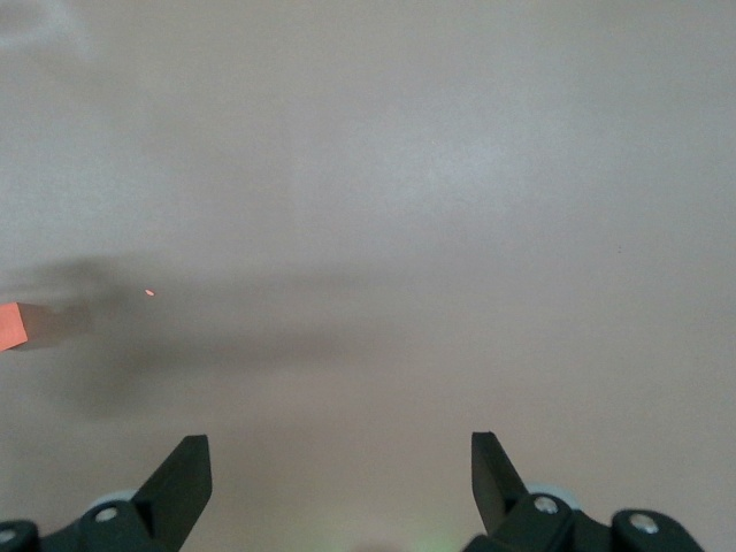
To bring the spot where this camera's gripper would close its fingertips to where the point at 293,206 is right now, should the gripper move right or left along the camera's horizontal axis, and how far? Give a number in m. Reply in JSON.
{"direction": "left", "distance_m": 0.101}

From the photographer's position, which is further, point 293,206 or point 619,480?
point 619,480

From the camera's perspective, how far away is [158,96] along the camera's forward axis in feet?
2.059

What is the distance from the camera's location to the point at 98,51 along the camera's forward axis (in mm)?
620

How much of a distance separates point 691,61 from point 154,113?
745mm

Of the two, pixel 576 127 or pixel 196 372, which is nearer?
pixel 576 127

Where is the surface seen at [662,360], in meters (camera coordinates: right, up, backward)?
(0.439, -0.124, -0.662)

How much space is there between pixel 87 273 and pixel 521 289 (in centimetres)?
65.3

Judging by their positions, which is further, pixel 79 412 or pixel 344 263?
pixel 79 412

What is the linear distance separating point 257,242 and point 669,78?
617mm

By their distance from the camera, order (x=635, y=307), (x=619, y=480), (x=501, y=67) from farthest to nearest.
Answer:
(x=619, y=480)
(x=635, y=307)
(x=501, y=67)

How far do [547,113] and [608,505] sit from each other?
24.16 inches

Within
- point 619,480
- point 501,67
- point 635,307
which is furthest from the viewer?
point 619,480

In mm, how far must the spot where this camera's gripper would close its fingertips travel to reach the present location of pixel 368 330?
508

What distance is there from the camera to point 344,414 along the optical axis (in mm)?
694

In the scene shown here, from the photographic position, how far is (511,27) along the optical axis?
59.6 cm

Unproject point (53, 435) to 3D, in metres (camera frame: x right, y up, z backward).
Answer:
(-0.517, -0.257, -0.718)

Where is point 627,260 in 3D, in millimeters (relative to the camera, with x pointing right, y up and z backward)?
(372, 25, -641)

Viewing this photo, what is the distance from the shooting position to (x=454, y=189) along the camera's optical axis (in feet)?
2.080

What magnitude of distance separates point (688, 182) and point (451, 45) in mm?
383

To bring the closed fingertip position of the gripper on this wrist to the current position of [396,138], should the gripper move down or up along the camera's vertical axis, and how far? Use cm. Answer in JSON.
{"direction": "up", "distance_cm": 25.6}

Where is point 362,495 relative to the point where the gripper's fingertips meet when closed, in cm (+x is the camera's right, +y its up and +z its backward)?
(-0.2, -29.1, -55.1)

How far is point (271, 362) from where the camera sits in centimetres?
68.5

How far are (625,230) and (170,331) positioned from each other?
2.268 ft

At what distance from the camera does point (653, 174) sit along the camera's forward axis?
620mm

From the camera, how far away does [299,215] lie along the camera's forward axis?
0.648 meters

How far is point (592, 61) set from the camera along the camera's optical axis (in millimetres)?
599
